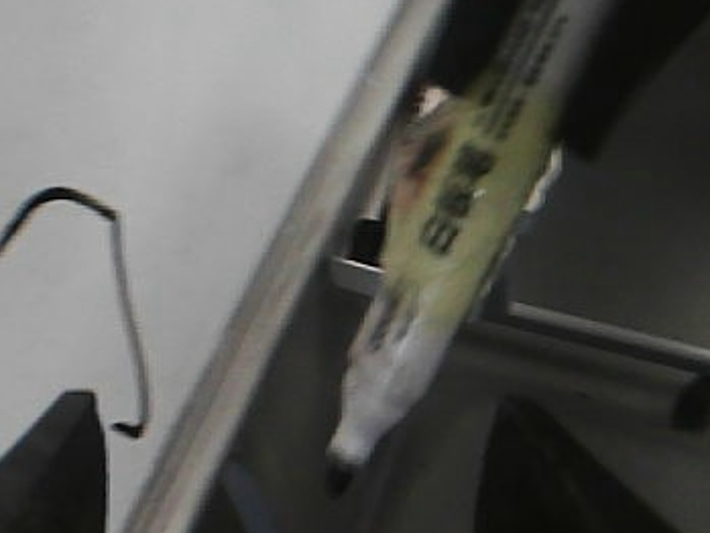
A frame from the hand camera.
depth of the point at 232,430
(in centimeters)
Approximately 29.1 cm
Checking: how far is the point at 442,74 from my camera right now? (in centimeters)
Approximately 15.1 cm
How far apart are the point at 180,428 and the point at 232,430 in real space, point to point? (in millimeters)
Approximately 16 mm
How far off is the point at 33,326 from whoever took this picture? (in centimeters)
Approximately 26.2 cm
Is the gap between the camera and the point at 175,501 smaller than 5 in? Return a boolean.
False
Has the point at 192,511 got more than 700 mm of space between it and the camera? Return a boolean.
False
